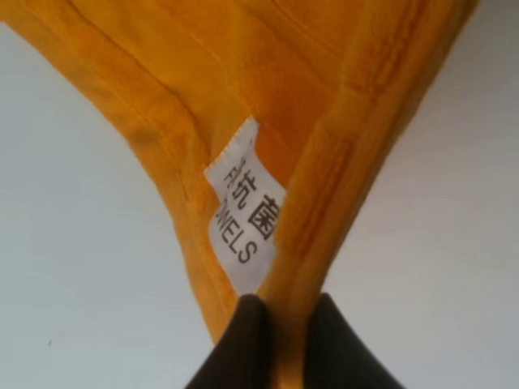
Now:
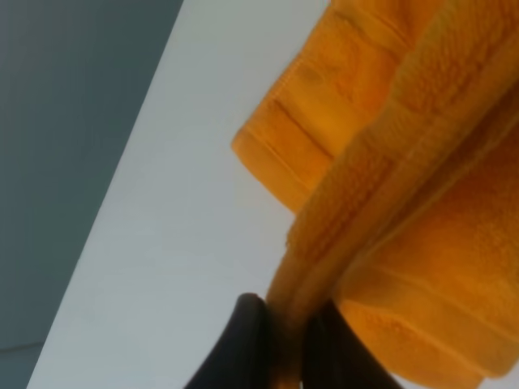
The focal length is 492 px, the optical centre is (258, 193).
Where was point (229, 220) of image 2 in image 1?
[15, 86]
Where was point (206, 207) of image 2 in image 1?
out of view
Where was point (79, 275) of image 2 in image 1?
out of view
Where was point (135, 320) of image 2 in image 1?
out of view
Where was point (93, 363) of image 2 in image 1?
out of view
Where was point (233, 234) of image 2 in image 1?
[21, 99]
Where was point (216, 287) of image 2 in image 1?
[17, 153]
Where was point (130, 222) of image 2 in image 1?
out of view
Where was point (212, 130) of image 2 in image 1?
out of view
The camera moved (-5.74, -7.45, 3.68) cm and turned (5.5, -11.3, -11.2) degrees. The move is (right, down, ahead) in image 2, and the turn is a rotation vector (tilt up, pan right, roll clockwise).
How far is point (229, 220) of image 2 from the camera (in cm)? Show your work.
Same point in image 1: (15, 86)
Lens distortion: small
Without the rotation = (15, 86) rotated by (-5.5, 11.3, 11.2) degrees = (147, 108)
Disparity in y = 108 − 220 = -112 px
Pixels from centre = 108 − 193 = -85 px
Depth = (focal length × move down − pixels from centre × move ahead) ÷ disparity = (492 × (-7.45) − (-85) × 3.68) ÷ (-112) = (-3665.4 − (-312.8)) ÷ (-112) = -3352.6 ÷ (-112) = 29.9 cm
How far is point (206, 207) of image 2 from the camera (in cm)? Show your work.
Same point in image 1: out of view, so can't triangulate
Depth by eye ≈ 31.4 cm
